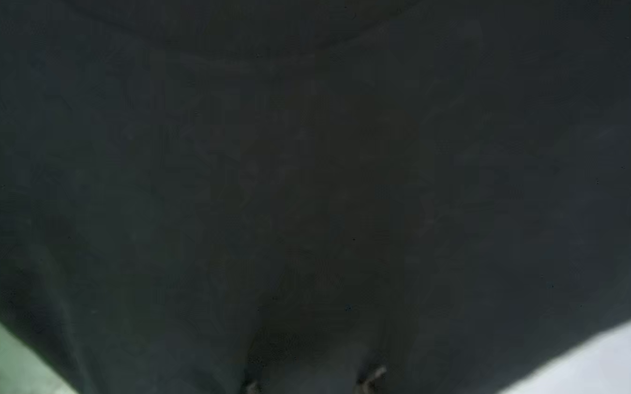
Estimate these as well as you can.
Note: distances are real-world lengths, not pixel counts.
> need distance pixel column 7, row 14 to pixel column 289, row 206
I'd say 0.084m.
> depth of pixel column 289, row 206
Pixel column 289, row 206 sits about 0.095m away.
> How far away does the black t-shirt seen at column 303, row 139 sit from the point where this was shot?
Estimated at 0.090m.
> Compute the depth of pixel column 600, row 10 in camera coordinates.
That's 0.084m.
